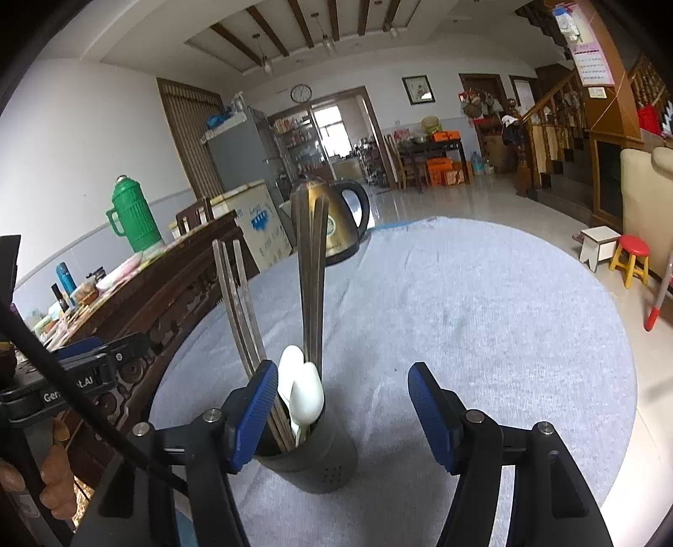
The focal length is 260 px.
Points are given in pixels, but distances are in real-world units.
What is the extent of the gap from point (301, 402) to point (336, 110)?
4.796 metres

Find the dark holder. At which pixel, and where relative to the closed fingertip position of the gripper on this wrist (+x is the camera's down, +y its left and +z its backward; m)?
[313,460], offset (0.076, 0.020, -0.021)

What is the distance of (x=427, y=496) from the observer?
0.503ft

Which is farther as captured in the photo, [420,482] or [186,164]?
[186,164]

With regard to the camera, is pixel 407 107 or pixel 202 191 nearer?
pixel 202 191

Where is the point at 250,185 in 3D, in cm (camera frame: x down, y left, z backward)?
(-94.5, 77.3, -195.9)

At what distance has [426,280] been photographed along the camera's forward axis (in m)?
0.412

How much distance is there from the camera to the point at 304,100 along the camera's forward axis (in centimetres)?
338.1

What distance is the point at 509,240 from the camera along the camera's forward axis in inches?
17.28

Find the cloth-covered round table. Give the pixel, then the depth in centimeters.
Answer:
[483,303], 31.9 centimeters

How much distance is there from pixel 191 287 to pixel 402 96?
4.550 meters

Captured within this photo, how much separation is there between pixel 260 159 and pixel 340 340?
2.727 meters

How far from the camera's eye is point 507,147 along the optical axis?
315.7 centimetres

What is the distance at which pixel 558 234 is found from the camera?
1.474 metres

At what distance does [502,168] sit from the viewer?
3.469 m

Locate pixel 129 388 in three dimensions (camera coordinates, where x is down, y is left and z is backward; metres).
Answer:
(0.175, 0.403, -0.344)

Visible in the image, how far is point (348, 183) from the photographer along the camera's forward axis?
1.930 feet

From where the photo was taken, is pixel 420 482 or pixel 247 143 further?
pixel 247 143

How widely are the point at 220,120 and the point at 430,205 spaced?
2.648m
